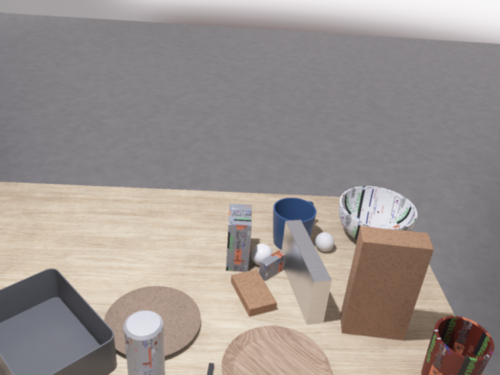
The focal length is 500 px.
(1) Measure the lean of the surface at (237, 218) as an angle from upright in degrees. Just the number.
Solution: 90
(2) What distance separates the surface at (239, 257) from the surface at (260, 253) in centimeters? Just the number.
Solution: 4
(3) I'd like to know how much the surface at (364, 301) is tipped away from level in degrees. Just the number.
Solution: 90
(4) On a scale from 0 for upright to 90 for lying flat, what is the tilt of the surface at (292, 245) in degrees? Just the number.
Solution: 1
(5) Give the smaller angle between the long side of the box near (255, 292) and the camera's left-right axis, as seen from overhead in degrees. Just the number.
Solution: 68
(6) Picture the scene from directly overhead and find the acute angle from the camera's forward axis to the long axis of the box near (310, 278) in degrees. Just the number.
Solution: 15
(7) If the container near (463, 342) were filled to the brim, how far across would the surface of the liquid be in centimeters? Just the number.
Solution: 8
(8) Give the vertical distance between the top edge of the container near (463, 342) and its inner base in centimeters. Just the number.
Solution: 10
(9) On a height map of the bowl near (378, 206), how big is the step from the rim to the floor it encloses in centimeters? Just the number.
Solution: 8
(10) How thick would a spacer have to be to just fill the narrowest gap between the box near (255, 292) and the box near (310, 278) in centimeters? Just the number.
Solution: 4
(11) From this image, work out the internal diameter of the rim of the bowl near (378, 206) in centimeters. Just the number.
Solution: 16
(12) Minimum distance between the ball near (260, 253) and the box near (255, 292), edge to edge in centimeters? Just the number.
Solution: 2
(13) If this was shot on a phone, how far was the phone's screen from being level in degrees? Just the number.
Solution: 58
